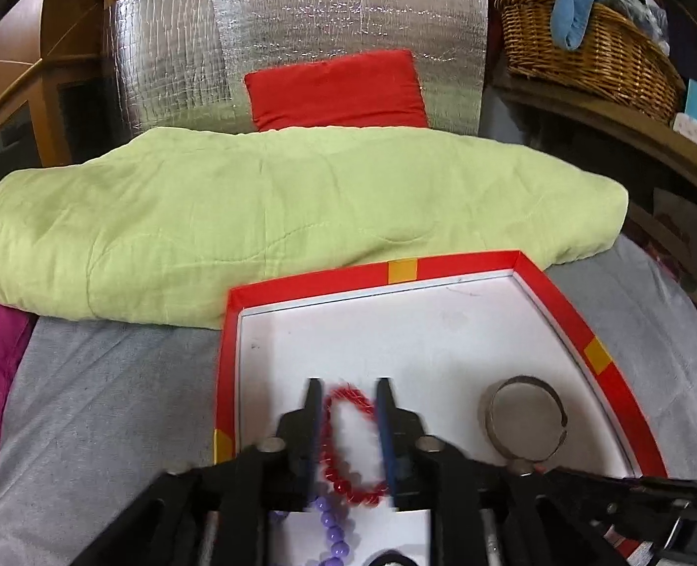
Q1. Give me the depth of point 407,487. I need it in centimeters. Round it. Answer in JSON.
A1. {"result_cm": 7}

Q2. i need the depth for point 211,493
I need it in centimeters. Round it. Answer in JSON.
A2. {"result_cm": 6}

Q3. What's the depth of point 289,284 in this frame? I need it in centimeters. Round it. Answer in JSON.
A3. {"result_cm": 23}

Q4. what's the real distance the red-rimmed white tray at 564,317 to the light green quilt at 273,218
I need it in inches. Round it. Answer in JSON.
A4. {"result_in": 10}

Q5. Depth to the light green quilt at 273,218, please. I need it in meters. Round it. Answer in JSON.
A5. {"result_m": 0.22}

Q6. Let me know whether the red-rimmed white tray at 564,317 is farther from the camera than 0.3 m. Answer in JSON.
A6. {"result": false}

